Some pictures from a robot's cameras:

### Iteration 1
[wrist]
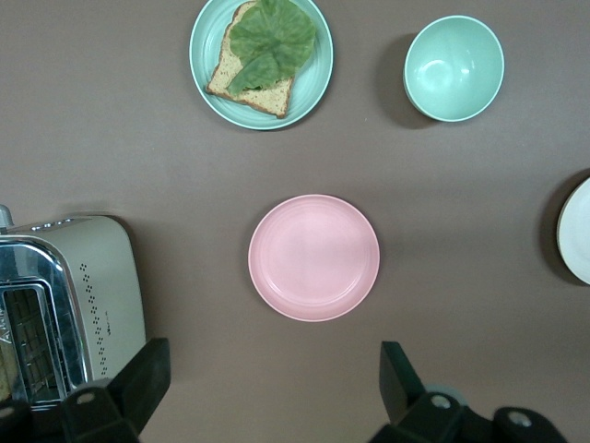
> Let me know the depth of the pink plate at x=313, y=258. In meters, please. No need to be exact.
0.56 m or so.
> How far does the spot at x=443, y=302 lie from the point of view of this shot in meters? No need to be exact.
That's 0.58 m.

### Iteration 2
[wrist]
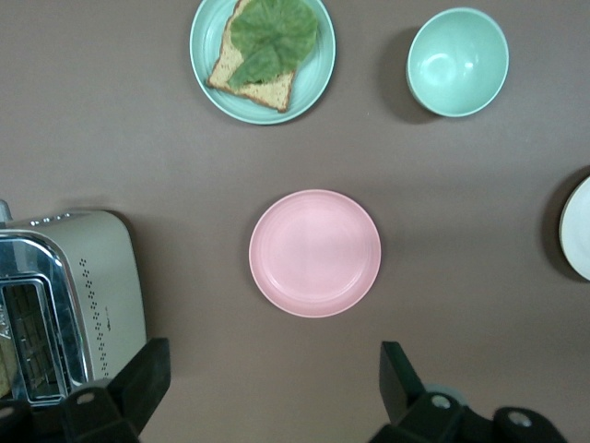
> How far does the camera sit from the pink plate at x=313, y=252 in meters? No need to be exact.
Approximately 0.56 m.
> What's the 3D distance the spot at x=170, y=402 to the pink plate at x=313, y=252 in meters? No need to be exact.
approx 0.35 m
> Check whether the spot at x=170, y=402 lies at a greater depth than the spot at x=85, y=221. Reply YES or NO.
YES.
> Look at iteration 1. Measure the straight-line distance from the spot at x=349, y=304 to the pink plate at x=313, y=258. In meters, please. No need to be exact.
Just about 0.09 m.

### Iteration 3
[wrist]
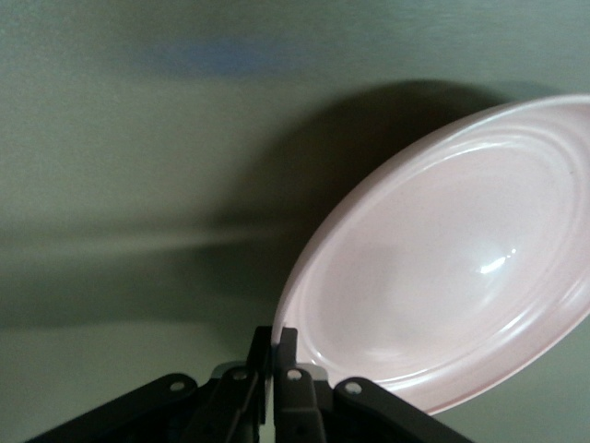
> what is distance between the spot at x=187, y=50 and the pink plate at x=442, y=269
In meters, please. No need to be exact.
Roughly 0.15 m in a straight line.

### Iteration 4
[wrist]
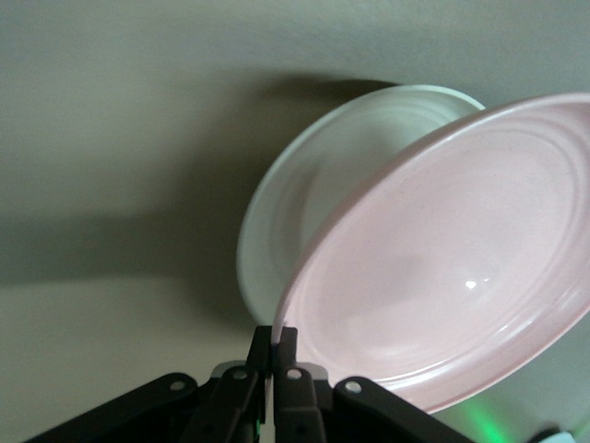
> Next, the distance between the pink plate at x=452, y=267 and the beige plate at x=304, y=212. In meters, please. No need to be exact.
About 0.09 m.
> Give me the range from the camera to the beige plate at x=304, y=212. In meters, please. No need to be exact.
It's 0.21 m away.
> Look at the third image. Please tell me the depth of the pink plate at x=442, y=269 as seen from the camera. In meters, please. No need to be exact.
The camera is 0.19 m from the pink plate at x=442, y=269.
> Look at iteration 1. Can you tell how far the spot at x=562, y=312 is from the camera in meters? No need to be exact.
0.58 m from the camera.
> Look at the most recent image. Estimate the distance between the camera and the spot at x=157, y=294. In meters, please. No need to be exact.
About 0.22 m.
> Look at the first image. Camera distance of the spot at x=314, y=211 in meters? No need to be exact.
Somewhere near 0.55 m.
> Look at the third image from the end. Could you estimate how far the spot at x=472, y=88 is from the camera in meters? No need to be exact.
Roughly 0.50 m from the viewpoint.
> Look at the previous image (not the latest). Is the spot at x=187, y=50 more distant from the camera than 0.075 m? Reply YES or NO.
YES.
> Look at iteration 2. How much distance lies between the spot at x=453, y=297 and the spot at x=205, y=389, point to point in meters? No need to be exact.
Best guess: 0.44 m.
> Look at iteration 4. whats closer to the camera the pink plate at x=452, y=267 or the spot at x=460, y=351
It looks like the pink plate at x=452, y=267 is nearer.
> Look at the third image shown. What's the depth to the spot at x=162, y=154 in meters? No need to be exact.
Its depth is about 0.13 m.
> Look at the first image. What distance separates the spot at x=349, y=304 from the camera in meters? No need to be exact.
Depth: 0.56 m.
